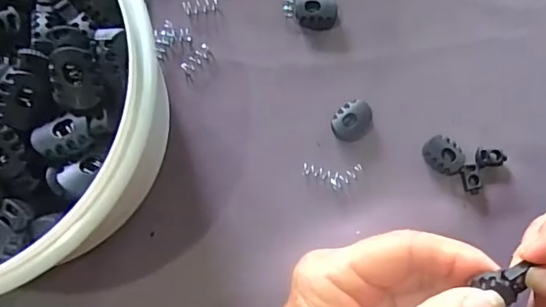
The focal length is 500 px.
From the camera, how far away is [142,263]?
0.837ft

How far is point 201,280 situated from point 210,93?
96mm

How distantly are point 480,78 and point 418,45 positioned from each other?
0.039 metres

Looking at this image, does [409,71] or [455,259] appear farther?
[409,71]

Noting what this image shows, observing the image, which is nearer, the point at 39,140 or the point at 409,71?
the point at 39,140

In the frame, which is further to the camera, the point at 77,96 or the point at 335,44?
the point at 335,44

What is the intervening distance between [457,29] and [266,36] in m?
0.104

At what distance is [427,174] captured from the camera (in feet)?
0.832

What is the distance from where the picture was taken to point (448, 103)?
0.260m

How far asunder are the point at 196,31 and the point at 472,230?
177mm

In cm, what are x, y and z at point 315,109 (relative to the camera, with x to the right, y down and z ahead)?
(2.3, -2.3, 26.5)

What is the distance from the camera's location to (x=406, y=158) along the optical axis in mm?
257

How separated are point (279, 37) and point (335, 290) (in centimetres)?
14.2

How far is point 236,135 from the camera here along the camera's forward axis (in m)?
0.267

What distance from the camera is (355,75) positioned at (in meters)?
0.266

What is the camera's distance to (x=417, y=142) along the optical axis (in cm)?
25.8

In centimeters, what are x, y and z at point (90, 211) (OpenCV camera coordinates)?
(-6.3, 2.1, 18.7)

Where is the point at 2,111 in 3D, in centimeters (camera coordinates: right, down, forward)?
(-9.6, -1.4, 20.2)

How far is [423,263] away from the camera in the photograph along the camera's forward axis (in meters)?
0.193

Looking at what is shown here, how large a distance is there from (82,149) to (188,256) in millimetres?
82

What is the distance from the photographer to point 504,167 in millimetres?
250
